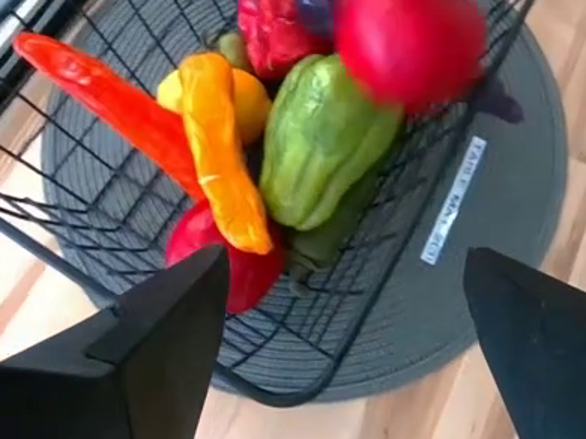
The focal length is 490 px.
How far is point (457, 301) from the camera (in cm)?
31.3
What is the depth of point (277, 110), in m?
0.260
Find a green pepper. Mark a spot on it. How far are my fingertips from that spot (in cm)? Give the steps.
Where the fingertips would meet: pixel (357, 270), depth: about 11.0 cm
Green pepper: pixel (325, 136), depth: about 25.1 cm
Forward = object depth - fingertip depth = 25.1 - 11.0 = 14.1 cm
Right of the fingertips: about -0.4 cm
Down from the fingertips: about -4.4 cm
Straight-line distance = sqrt(forward^2 + right^2 + down^2) = sqrt(14.1^2 + (-0.4)^2 + (-4.4)^2) = 14.8 cm
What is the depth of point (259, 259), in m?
0.266
